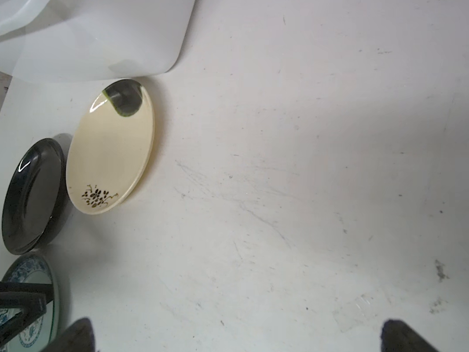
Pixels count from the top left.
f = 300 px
Suppose the white plastic bin seen at (67, 0) gets flicked horizontally so it crosses the whole picture before leaving. Does it go right or left?
Right.
Moving the small cream plate seen at (113, 133) which way, left or right, would make it more off-centre in the picture?
Left.
For someone being photographed and looking back at this camera, is the white plastic bin seen at (67, 0) on their left or right?
Right.
Stitching this image onto the right end of a panorama, would the black plate seen at (37, 194) sit nearer the stitch line than the far edge?
Yes.
